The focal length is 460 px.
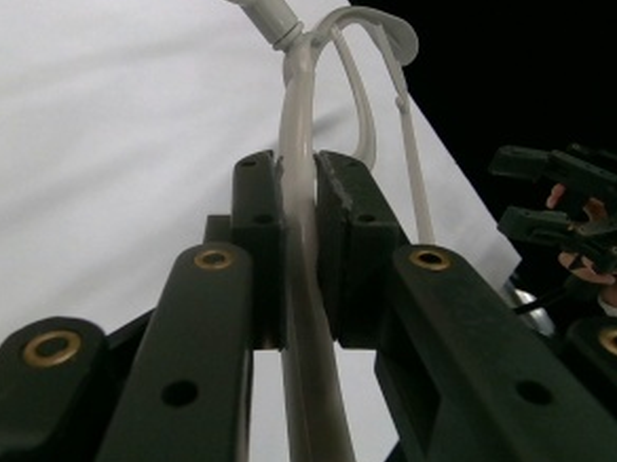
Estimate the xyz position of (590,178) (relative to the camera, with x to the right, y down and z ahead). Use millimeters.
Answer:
(213, -40, 364)

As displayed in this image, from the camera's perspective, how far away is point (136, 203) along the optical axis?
10.56 inches

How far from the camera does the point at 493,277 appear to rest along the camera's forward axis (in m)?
0.47

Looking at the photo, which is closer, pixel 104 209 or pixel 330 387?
pixel 330 387

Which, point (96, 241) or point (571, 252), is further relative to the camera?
point (571, 252)

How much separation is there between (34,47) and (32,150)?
7.0cm

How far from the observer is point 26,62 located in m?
0.26

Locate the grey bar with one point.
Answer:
[296,224]

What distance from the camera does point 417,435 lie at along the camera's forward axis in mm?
73

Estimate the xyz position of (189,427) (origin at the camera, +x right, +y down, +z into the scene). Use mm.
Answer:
(-13, 21, 48)

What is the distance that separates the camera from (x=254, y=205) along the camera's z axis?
0.310 ft

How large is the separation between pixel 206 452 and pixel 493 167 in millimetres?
390

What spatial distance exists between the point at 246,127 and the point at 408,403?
293mm

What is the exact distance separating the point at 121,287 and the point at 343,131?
0.24 meters

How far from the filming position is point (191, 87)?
0.32 meters

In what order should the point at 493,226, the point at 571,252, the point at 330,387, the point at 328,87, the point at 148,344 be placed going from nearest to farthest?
1. the point at 148,344
2. the point at 330,387
3. the point at 571,252
4. the point at 328,87
5. the point at 493,226

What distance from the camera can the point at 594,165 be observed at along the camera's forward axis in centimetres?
37.3

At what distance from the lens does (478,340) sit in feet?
0.21
